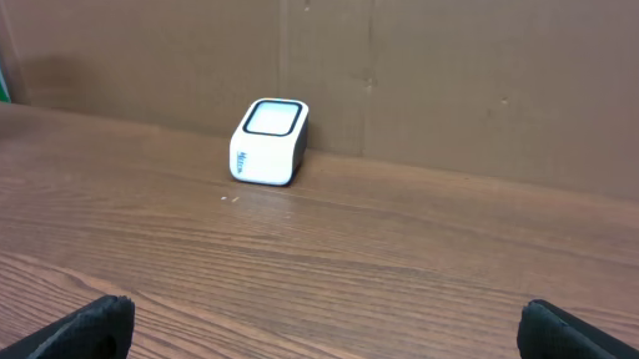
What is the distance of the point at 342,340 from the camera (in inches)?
12.85

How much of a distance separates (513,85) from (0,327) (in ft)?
2.022

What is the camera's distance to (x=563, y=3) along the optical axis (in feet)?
1.594

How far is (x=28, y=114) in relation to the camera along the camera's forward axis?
0.828 metres

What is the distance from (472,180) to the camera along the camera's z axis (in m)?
0.597

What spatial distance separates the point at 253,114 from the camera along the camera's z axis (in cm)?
59.0

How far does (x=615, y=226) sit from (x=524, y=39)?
0.262 m

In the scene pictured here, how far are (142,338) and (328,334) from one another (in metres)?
0.149

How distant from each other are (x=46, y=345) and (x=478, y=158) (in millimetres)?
607

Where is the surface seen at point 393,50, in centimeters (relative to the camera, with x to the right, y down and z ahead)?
(10.8, -18.7, 57.9)

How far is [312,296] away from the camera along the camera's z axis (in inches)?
14.68

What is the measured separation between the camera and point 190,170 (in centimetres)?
60.6

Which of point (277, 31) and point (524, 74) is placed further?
point (277, 31)

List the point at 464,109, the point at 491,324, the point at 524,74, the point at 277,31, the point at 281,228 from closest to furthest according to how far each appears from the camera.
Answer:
1. the point at 491,324
2. the point at 281,228
3. the point at 524,74
4. the point at 464,109
5. the point at 277,31

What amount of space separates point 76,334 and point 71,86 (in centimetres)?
92.4

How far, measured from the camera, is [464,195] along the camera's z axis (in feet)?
1.810

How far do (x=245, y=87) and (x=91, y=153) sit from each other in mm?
268

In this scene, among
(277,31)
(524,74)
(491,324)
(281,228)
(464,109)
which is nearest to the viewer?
(491,324)

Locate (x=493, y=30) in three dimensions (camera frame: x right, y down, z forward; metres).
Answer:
(0.231, -0.197, 0.524)

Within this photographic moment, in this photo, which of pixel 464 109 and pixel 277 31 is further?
pixel 277 31

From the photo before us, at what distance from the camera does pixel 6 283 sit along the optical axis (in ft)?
1.240

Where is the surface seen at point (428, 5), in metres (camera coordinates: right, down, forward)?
(0.148, -0.236, 0.539)

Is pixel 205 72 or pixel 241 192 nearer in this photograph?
pixel 241 192
